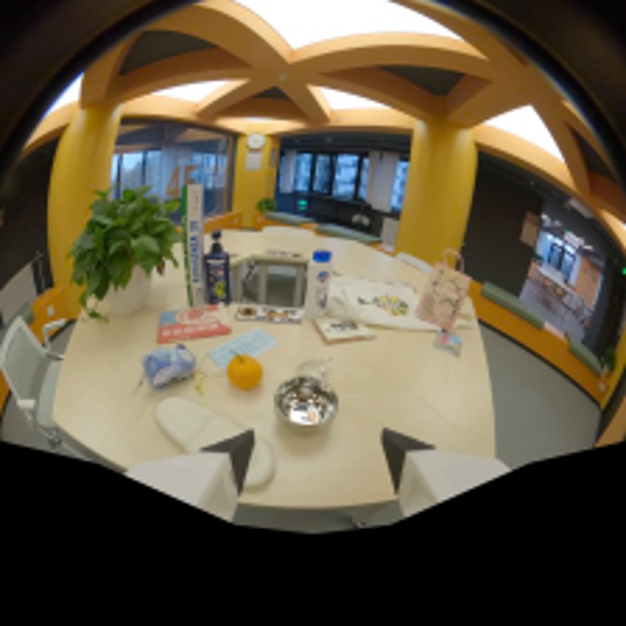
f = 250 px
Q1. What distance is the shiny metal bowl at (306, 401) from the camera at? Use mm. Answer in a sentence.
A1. In camera coordinates, the shiny metal bowl at (306, 401) has a depth of 414 millimetres.

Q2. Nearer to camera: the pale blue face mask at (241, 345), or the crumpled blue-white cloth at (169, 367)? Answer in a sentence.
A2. Looking at the pale blue face mask at (241, 345) and the crumpled blue-white cloth at (169, 367), the camera sits closer to the crumpled blue-white cloth.

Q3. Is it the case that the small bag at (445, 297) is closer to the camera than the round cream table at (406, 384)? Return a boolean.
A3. false

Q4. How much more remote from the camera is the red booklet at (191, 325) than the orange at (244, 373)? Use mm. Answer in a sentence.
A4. Along the optical axis, the red booklet at (191, 325) lies beyond the orange at (244, 373) by 170 millimetres.

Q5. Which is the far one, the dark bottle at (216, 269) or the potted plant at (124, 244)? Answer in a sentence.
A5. Of the pair the dark bottle at (216, 269) and the potted plant at (124, 244), the one farther out is the dark bottle.

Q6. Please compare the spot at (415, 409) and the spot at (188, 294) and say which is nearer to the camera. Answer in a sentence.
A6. Between the spot at (415, 409) and the spot at (188, 294), the one more in the foreground is the spot at (415, 409).

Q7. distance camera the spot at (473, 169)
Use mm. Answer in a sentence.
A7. The depth of the spot at (473, 169) is 1986 millimetres.

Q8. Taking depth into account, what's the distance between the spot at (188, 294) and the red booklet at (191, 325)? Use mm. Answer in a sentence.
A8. Between the spot at (188, 294) and the red booklet at (191, 325), the distance is 143 millimetres.

